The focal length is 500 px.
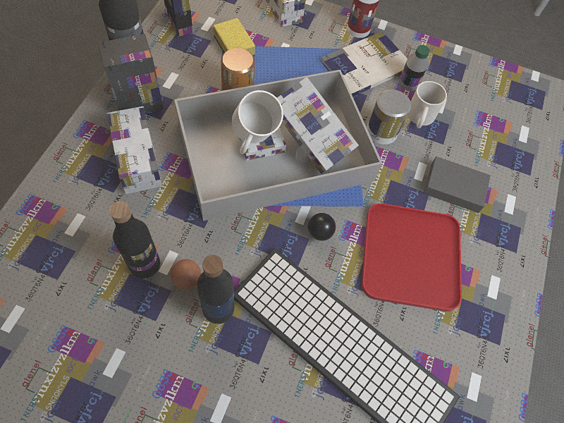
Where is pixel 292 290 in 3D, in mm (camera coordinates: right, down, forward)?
(20, 152, 957)

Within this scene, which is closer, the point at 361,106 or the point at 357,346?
the point at 357,346

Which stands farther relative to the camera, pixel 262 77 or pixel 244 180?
pixel 262 77

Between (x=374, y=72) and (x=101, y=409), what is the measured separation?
94.1 centimetres

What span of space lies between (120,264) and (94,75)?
1.309 m

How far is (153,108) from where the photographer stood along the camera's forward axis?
3.716 feet

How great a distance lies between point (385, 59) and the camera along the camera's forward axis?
4.093ft

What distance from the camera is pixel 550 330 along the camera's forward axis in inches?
65.91

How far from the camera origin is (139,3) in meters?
2.216

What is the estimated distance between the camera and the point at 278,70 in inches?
48.12

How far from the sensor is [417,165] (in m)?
1.127

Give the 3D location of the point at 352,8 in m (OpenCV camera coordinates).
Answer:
(0.176, -0.503, 1.240)

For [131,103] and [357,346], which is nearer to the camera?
[357,346]

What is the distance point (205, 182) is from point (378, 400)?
54.7cm

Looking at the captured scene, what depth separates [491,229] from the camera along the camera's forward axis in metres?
1.067

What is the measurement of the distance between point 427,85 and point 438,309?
0.516 m

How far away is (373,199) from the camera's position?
107.8 centimetres
